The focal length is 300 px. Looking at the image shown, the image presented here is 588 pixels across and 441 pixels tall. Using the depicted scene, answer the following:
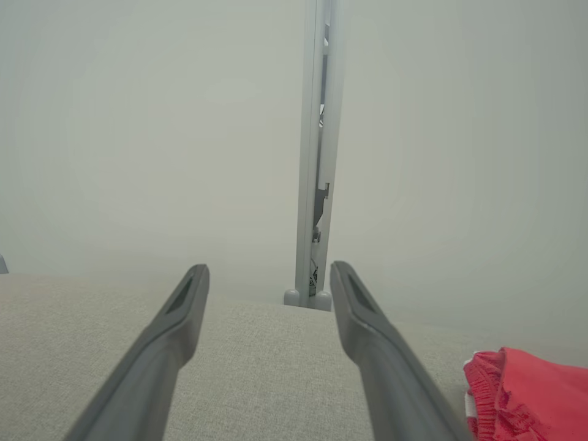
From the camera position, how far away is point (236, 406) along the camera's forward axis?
254 mm

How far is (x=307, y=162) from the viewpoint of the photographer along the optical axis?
0.656m

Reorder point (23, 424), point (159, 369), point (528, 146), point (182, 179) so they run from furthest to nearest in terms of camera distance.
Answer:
point (182, 179) > point (528, 146) > point (23, 424) > point (159, 369)

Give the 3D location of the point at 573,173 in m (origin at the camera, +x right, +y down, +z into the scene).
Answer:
(0.498, -0.084, 0.576)

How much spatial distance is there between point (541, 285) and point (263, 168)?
0.624 metres

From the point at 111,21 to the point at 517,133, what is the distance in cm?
82.5

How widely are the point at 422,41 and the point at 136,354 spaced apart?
2.148 feet

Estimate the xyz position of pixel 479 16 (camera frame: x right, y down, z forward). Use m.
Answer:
(0.305, -0.335, 0.538)

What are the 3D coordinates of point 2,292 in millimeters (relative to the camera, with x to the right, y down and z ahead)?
(-467, 114, 427)

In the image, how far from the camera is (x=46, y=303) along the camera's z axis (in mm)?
402

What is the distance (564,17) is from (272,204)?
1.924 feet

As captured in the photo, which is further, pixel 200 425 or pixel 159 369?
pixel 200 425

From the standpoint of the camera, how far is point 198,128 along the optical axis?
0.664 meters

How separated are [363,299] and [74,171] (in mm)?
890

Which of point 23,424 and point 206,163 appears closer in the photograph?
point 23,424

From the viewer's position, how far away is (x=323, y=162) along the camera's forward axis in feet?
2.141

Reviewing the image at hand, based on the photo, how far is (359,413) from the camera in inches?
10.21

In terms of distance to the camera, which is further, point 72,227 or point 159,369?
point 72,227

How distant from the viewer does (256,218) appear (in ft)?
2.303

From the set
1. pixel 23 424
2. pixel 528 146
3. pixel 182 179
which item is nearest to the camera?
pixel 23 424

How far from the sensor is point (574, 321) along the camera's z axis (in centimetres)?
64.8

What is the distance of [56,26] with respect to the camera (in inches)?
25.32

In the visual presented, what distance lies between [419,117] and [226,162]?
1.294 ft
